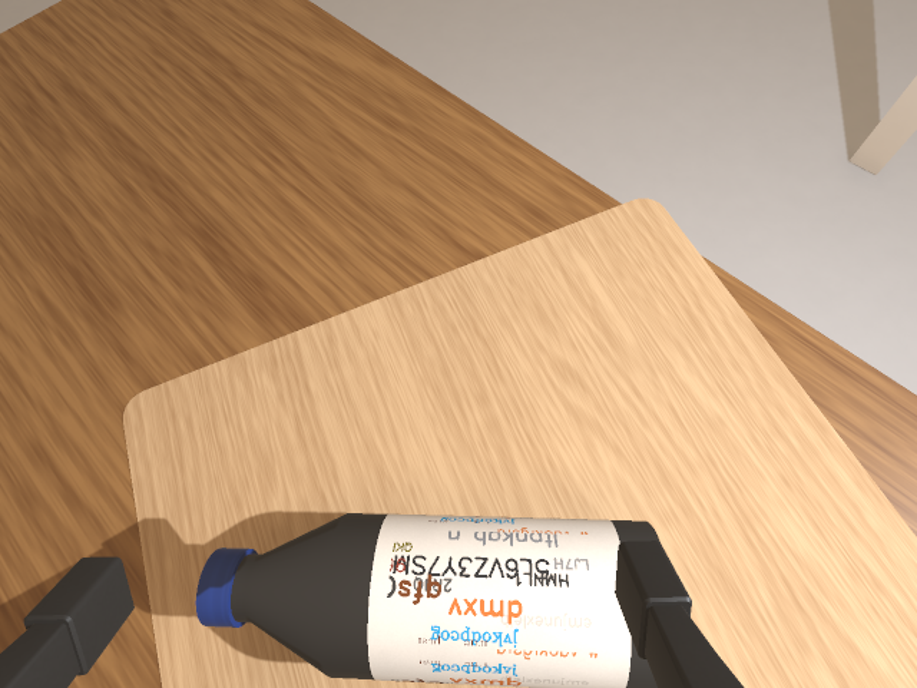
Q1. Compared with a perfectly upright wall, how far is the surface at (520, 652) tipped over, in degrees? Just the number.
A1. 54

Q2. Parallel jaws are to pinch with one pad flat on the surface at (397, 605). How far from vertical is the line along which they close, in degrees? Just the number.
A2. 9

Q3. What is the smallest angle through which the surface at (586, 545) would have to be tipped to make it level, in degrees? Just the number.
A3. 36

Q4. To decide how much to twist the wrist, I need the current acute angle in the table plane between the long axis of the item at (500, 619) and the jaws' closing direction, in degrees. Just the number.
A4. 3

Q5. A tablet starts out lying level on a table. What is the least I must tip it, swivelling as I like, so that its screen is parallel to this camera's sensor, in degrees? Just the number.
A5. 26

